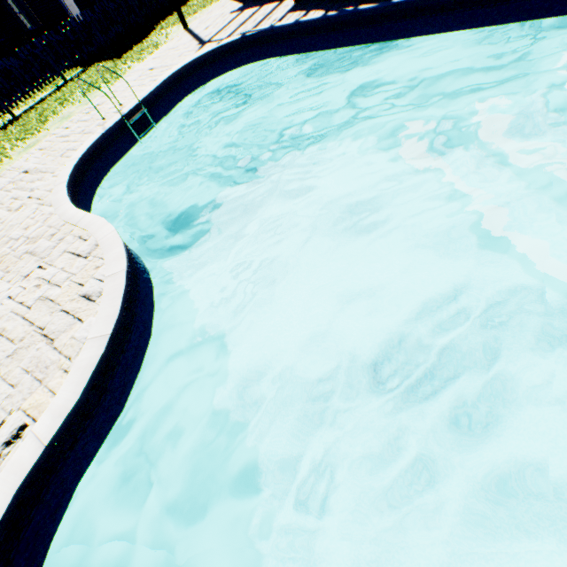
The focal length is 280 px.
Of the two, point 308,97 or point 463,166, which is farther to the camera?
point 308,97

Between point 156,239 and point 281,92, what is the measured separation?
625 centimetres

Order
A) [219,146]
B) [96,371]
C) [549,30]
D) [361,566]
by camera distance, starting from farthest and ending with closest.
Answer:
[219,146] > [549,30] > [361,566] > [96,371]

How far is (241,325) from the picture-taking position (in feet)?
19.2

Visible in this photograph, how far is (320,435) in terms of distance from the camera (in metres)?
4.38

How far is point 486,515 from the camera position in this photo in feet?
11.3

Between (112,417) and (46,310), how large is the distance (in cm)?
178

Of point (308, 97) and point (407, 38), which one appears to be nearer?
point (407, 38)

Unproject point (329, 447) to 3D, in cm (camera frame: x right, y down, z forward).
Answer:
(69, 247, 426)

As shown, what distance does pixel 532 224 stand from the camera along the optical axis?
5.08 m

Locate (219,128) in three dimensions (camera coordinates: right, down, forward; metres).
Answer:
(-2.24, -5.41, 9.87)

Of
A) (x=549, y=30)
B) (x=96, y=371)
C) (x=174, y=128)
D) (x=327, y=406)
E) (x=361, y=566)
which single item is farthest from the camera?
(x=174, y=128)

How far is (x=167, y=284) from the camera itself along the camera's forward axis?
5.38m

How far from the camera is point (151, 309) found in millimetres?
4156

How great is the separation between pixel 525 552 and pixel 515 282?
12.1 ft

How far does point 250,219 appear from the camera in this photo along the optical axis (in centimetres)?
762

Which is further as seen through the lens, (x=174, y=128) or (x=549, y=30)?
(x=174, y=128)

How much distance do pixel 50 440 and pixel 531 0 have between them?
10.4 m

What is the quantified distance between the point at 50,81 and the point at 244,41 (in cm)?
897

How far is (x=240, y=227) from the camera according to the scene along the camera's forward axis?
7.55 meters

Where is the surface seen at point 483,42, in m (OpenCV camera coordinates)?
(4.45, -5.38, 6.31)

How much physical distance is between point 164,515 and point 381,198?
737cm

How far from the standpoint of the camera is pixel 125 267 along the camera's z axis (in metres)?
3.83
